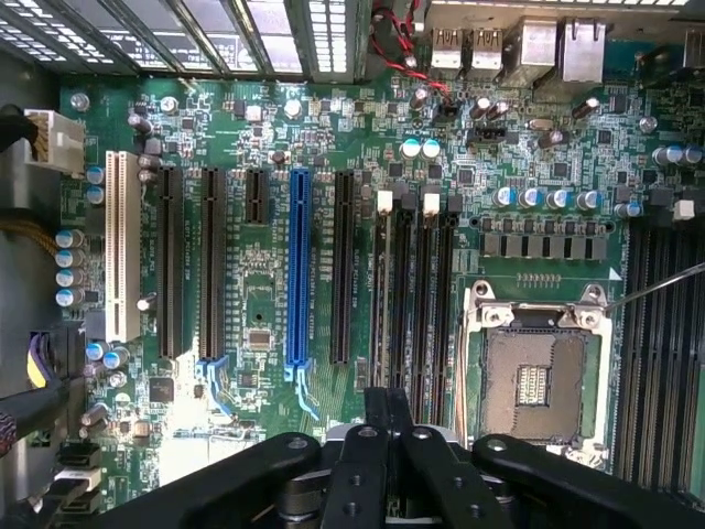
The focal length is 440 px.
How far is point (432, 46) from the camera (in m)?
0.19
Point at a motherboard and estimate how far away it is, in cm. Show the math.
Pixel: (284, 248)
Edges: (57, 294), (626, 257)
Span in pixels = √((626 - 57)² + (294 - 257)²) = 570 px
Physical span ≈ 27.2 cm
Depth = focal length × physical span / span in pixels = 440 × 27.2 / 570 = 21.0 cm
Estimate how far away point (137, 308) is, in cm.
20.4
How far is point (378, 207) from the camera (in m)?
0.19
